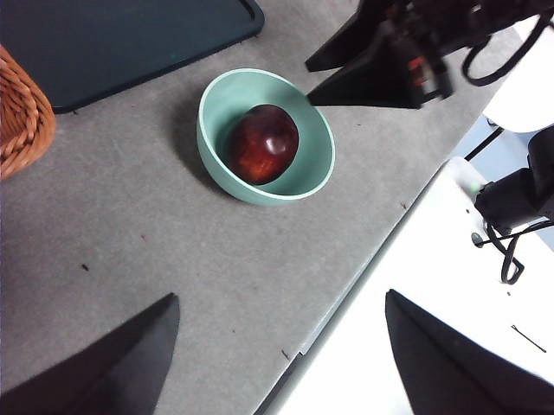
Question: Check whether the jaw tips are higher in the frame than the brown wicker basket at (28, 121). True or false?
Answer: false

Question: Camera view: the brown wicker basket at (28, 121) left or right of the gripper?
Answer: left

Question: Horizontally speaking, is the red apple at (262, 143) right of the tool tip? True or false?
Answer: false

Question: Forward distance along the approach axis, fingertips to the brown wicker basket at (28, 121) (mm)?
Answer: 122

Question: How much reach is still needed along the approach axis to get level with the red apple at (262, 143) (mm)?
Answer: 205

